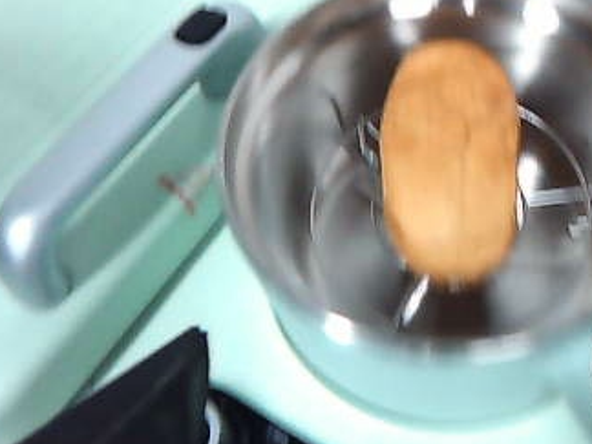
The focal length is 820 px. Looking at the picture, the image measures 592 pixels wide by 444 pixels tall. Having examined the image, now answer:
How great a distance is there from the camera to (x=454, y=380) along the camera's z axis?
255 mm

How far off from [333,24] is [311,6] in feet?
0.039

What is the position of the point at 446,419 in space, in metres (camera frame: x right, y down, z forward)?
(0.055, 0.072, 0.301)

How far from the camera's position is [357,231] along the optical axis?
0.317m

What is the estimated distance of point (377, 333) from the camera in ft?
0.795

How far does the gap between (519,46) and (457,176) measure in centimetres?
7.0

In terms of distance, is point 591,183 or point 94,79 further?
point 94,79

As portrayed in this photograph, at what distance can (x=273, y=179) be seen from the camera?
303mm

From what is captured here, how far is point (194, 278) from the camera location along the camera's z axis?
35.6 cm

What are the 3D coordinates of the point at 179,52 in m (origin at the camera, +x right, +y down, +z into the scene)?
(-0.045, -0.066, 0.322)

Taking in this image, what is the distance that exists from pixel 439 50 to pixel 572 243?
0.085 m

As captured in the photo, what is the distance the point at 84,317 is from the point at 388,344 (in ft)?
0.433

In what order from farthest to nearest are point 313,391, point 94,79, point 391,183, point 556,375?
point 94,79 > point 313,391 > point 391,183 > point 556,375

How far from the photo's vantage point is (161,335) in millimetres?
346

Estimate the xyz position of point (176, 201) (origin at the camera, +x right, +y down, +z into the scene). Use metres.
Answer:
(-0.048, -0.008, 0.340)

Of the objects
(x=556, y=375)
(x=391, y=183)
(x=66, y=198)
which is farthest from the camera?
(x=66, y=198)

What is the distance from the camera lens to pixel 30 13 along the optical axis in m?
0.400

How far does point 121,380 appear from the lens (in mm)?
108

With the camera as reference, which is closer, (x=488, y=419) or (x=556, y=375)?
(x=556, y=375)

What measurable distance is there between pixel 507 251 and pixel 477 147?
1.42 inches

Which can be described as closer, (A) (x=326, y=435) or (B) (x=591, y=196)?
(B) (x=591, y=196)

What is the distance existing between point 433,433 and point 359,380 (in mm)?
44

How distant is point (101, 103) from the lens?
315 millimetres
